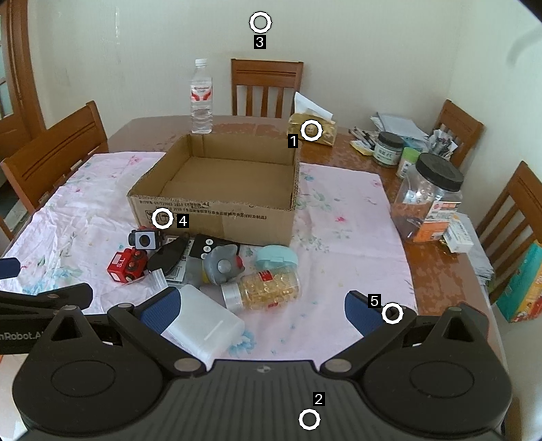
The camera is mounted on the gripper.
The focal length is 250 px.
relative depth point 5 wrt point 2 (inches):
2
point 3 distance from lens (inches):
42
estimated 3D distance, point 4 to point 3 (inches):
50
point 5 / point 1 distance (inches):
25
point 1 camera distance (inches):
26
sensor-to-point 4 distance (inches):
14
